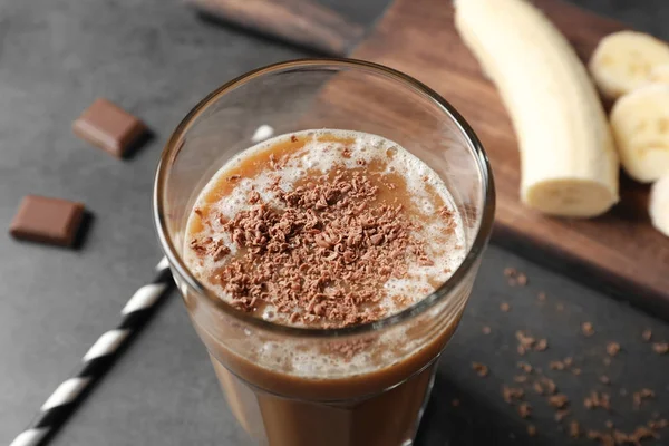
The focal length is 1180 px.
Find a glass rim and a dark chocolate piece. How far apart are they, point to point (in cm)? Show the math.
Glass rim: at (356, 329), depth ≈ 26.9 cm
Dark chocolate piece: at (47, 220), depth ≈ 40.2 cm
Gap across the image ≈ 10.6 cm
Depth gap = 40.2 - 26.9 = 13.3 cm
Straight-line distance = √(gap across the image² + depth gap²) = √(10.6² + 13.3²) = 17.0 cm
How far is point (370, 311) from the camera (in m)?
0.293
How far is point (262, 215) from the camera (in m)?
0.309
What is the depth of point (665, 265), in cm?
38.8
